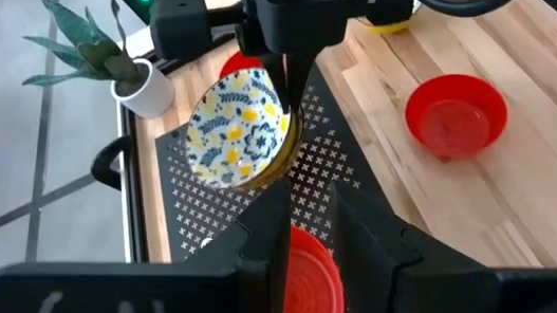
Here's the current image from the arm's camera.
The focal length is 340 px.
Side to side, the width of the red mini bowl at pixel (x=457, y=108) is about 115 millimeters.
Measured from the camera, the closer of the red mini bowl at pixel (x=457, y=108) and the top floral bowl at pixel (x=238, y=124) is the top floral bowl.
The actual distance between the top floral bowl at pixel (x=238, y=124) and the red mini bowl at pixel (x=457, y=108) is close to 321 millimeters.
